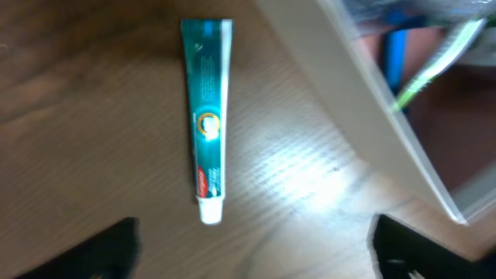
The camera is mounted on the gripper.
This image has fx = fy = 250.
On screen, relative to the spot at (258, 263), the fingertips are higher.
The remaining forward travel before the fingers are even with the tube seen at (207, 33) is 10.6 cm.
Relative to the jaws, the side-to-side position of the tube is 2.7 cm to the left.
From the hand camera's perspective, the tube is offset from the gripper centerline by 6.2 cm up.
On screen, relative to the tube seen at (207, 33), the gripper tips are lower.
